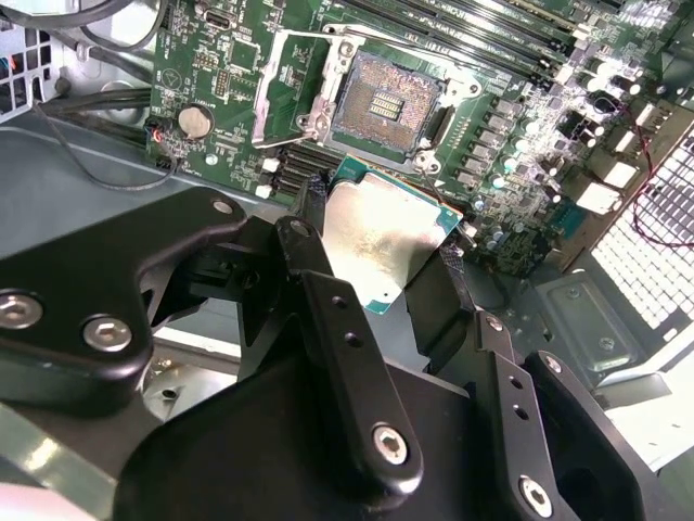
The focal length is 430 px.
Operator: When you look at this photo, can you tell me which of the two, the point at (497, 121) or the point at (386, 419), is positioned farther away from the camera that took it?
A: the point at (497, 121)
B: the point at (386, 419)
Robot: A: the point at (497, 121)
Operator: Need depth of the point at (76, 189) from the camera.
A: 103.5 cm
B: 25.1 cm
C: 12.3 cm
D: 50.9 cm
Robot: B: 25.1 cm
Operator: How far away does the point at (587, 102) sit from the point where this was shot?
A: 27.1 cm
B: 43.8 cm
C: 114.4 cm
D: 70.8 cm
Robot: A: 27.1 cm
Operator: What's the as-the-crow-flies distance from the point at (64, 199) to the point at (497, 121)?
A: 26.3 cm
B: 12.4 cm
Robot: A: 26.3 cm
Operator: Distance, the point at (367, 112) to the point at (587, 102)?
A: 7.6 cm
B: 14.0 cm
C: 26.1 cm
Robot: B: 14.0 cm
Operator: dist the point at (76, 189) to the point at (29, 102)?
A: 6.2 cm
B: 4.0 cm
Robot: A: 6.2 cm
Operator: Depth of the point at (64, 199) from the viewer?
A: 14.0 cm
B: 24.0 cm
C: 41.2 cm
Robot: B: 24.0 cm
